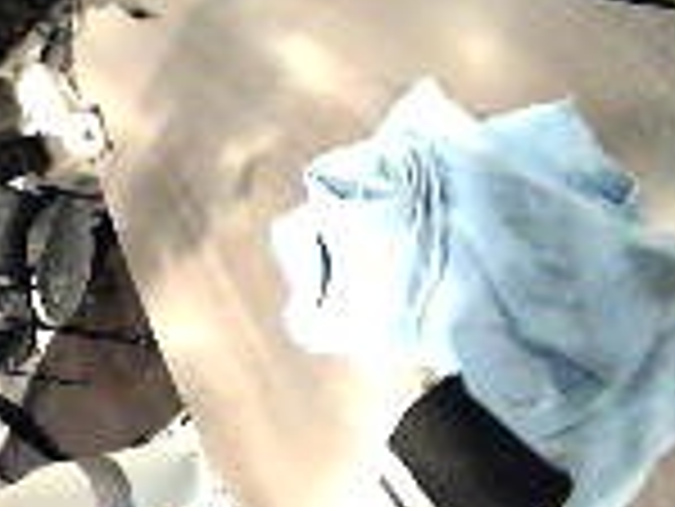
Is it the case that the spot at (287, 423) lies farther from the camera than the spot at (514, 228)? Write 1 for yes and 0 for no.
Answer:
1
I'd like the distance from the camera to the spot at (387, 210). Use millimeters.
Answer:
152
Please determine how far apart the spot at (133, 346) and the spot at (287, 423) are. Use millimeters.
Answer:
1565
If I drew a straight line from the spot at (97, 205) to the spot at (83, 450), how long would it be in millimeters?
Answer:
1548
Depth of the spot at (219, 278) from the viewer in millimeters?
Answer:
292
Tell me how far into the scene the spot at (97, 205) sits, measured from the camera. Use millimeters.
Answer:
1402
